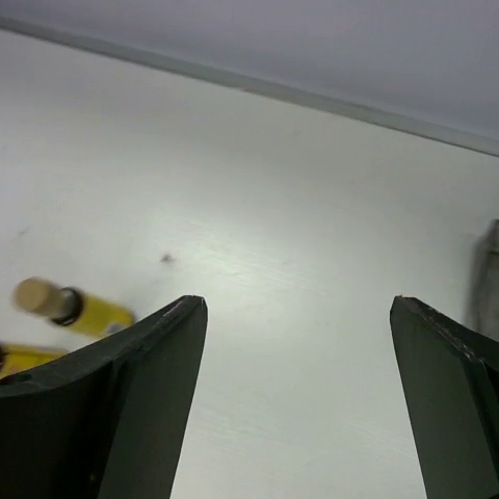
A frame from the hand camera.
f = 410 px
Tell me whether the gold cap sits left of the fingers. True or false?
Answer:
True
How far ahead of your fingertips is the gold cap, counting only the way the gripper faces?
Answer:
9.8 centimeters
